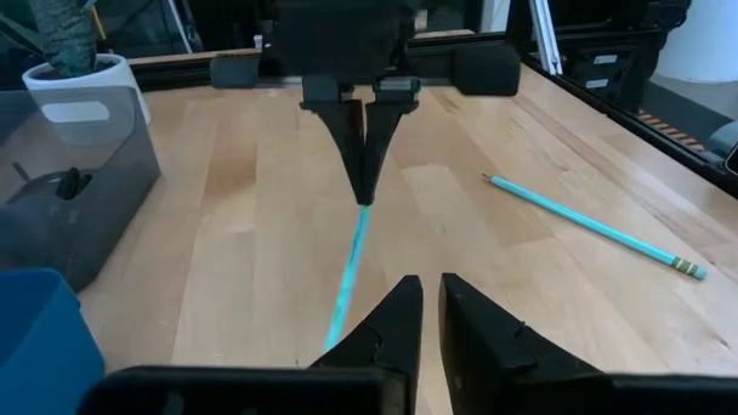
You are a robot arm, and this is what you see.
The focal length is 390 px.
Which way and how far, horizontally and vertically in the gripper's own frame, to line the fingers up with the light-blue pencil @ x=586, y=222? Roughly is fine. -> 148 mm right, 54 mm down
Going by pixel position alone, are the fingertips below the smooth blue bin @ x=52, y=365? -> no
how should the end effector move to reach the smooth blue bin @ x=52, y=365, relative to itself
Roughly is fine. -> 170 mm left, 71 mm down, 52 mm forward
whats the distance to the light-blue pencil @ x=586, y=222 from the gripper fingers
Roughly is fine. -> 258 mm
